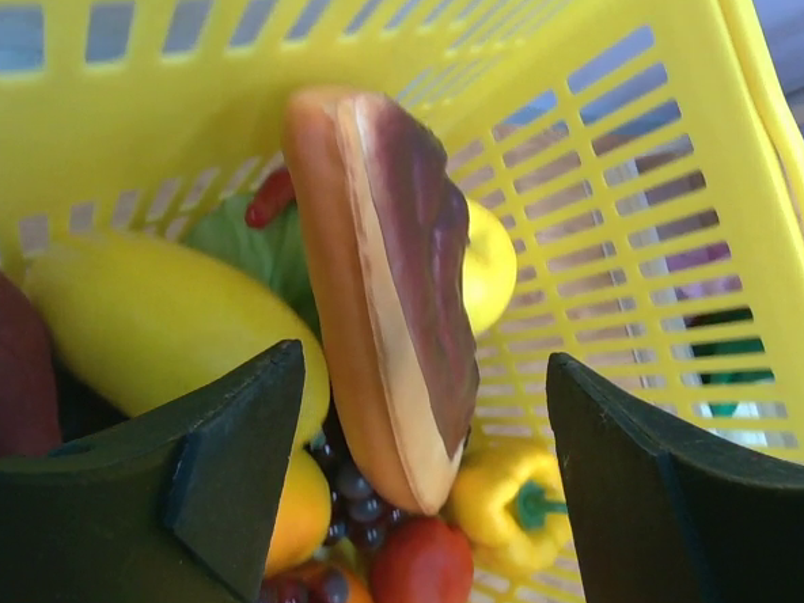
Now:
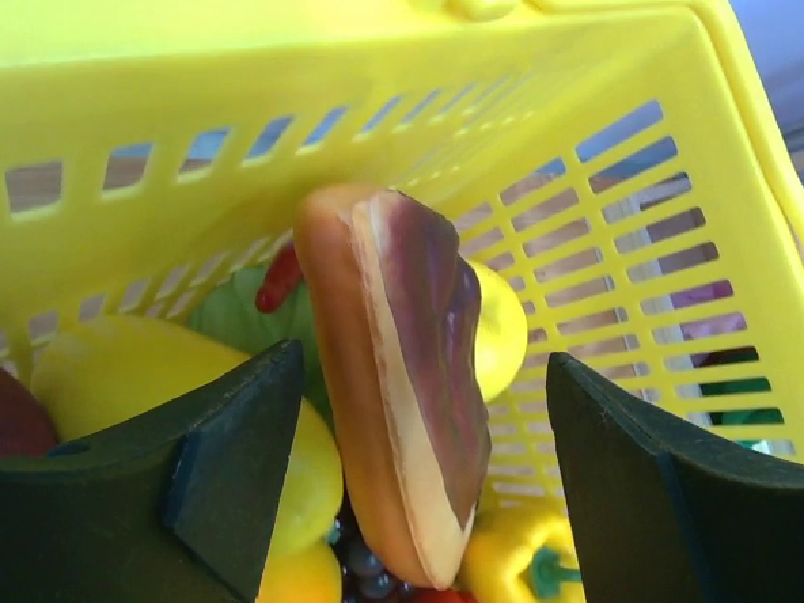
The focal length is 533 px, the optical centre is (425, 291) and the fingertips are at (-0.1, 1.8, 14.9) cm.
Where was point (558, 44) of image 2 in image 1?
out of view
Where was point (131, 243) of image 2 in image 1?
[121, 137]
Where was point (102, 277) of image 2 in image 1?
[91, 180]
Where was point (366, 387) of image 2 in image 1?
[351, 289]
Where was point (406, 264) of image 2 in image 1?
[391, 168]
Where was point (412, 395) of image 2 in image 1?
[398, 305]
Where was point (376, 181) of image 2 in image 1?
[364, 89]
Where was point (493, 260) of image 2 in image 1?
[486, 197]
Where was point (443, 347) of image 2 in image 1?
[429, 261]
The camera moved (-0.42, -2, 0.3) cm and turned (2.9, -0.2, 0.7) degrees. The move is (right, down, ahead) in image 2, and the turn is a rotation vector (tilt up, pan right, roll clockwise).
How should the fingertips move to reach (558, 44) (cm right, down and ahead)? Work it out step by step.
In image 1: out of view, so can't triangulate
Estimated depth ~ 15.2 cm
Right of the camera = (x - centre x) * depth / focal length = (558 - 425) * 15.2 / 533 = 3.8 cm
Down from the camera = (y - centre y) * depth / focal length = (44 - 291) * 15.2 / 533 = -7.0 cm
From the fingertips = (right, down, depth) - fingertips = (3.8, -7.0, 15.2) - (-0.1, 1.8, 14.9) = (3.9, -8.8, 0.3) cm
Between the fingers? no
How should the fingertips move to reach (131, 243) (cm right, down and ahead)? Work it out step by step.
In image 1: (121, 137)
Lens distortion: small
With the camera's turn undone = (121, 137) rotated by (-2.9, 0.2, -0.7) degrees = (126, 170)
Parallax in y = 170 - 243 = -73 px
Pixels from centre = 170 - 291 = -121 px
Depth = (focal length * move down - pixels from centre * move ahead) / parallax = (533 * (-2) - (-121) * 0.3) / (-73) = (-1066 - (-36.3)) / (-73) = -1029.7 / (-73) = 14.1 cm
Right of the camera = (x - centre x) * depth / focal length = (131 - 425) * 14.1 / 533 = -7.8 cm
Down from the camera = (y - centre y) * depth / focal length = (243 - 291) * 14.1 / 533 = -1.3 cm
From the fingertips = (right, down, depth) - fingertips = (-7.8, -1.3, 14.1) - (-0.1, 1.8, 14.9) = (-7.7, -3.1, -0.8) cm
Between the fingers? no
